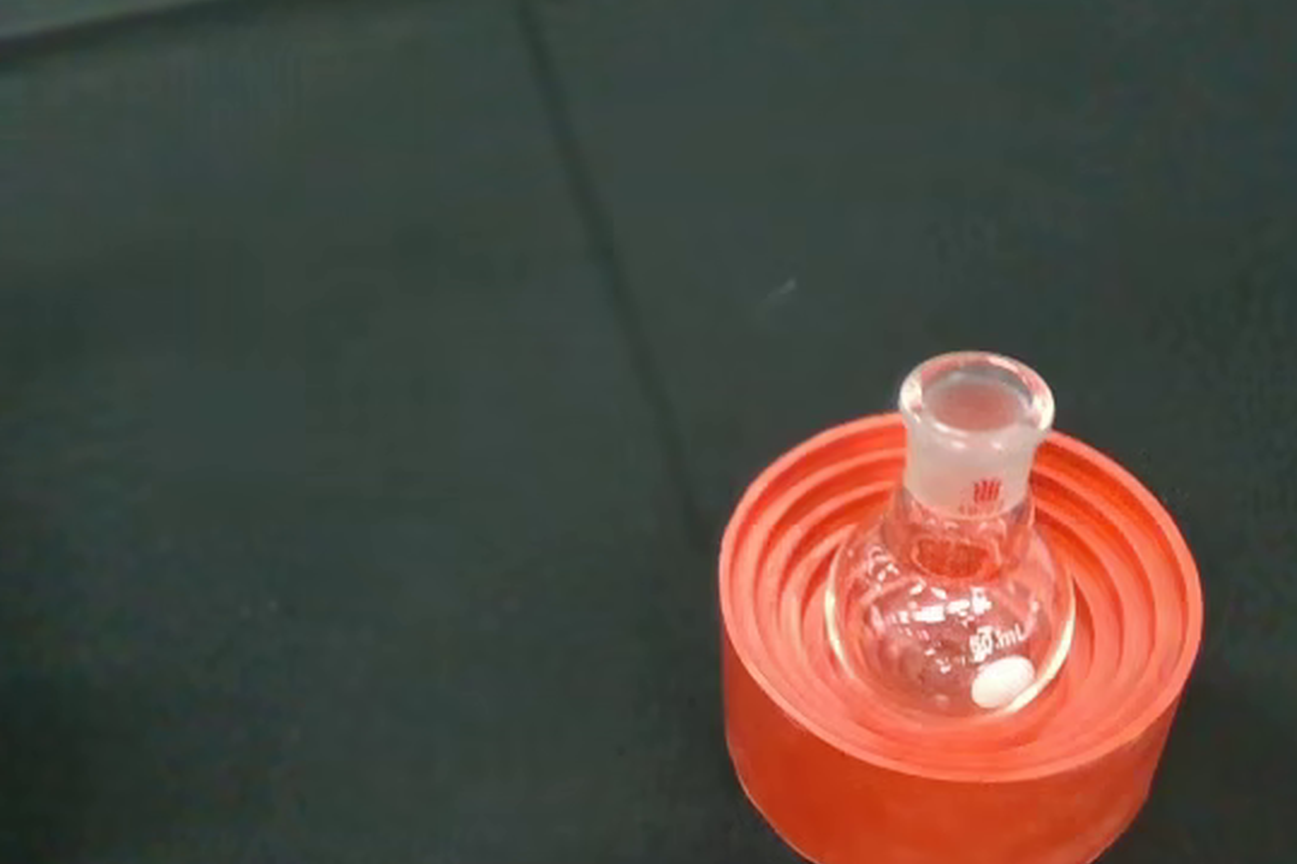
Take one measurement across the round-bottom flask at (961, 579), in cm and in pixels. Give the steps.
True span ~ 6.9 cm
Edges: (912, 708), (1039, 378)
Apparent span = sqrt((1039 - 912)**2 + (708 - 378)**2) = 354 px
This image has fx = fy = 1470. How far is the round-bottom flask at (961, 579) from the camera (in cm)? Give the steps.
Depth = focal length * true span / apparent span = 1470 * 6.9 / 354 = 28.7 cm
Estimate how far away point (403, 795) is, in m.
0.326
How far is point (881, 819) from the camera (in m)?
0.280
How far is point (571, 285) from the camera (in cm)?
43.1
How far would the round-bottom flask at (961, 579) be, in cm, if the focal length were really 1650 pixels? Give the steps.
Depth = focal length * true span / apparent span = 1650 * 6.9 / 354 = 32.2 cm
